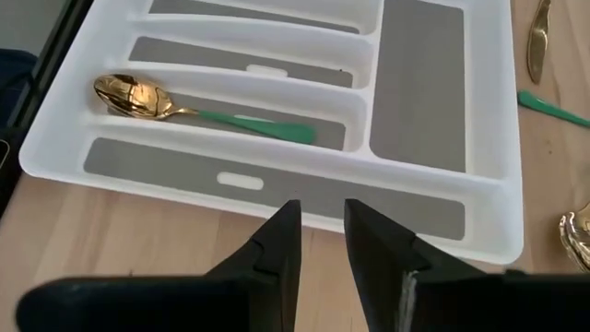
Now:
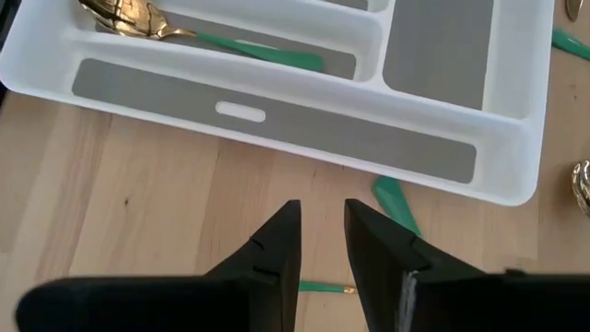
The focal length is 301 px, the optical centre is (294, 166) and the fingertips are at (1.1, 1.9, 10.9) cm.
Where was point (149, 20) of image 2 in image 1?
[157, 102]
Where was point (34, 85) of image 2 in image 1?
[50, 167]
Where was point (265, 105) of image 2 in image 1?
[263, 174]
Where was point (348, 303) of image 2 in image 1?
out of view
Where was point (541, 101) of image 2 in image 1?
[516, 162]
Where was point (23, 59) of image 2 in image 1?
[43, 146]
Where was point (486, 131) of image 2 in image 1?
[471, 190]
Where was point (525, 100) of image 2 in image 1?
[501, 162]
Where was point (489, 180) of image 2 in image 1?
[479, 236]
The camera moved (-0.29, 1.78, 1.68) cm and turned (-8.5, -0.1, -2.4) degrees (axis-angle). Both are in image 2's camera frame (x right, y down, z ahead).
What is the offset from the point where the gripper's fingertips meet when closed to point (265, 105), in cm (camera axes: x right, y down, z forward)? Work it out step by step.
Match in image 1: (263, 174)
Lens distortion: small
Corrected for the turn = (263, 174) rotated by (8.5, 0.1, 2.4) degrees = (264, 128)
Parallax in y = 128 - 105 = 23 px
Pixels from centre = 128 - 166 = -38 px
Depth = (focal length × move down - pixels from centre × move ahead) / parallax = (301 × 1.78 - (-38) × 1.68) / 23 = (535.78 - (-63.84)) / 23 = 599.62 / 23 = 26.1 cm
Right of the camera = (x - centre x) × depth / focal length = (265 - 294) × 26.1 / 301 = -2.5 cm
Down from the camera = (y - centre y) × depth / focal length = (105 - 166) × 26.1 / 301 = -5.3 cm
From the fingertips = (right, down, depth) - fingertips = (-2.5, -5.3, 26.1) - (1.1, 1.9, 10.9) = (-3.6, -7.2, 15.2) cm
Would the fingertips close on that exact spot? no
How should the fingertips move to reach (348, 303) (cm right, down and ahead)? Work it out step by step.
Match in image 1: out of view, so can't triangulate
Estimated depth ≈ 24.0 cm
Right of the camera = (x - centre x) × depth / focal length = (348 - 294) × 24.0 / 301 = 4.3 cm
Down from the camera = (y - centre y) × depth / focal length = (303 - 166) × 24.0 / 301 = 10.9 cm
From the fingertips = (right, down, depth) - fingertips = (4.3, 10.9, 24.0) - (1.1, 1.9, 10.9) = (3.2, 9.0, 13.1) cm
Would the fingertips close on that exact spot? no
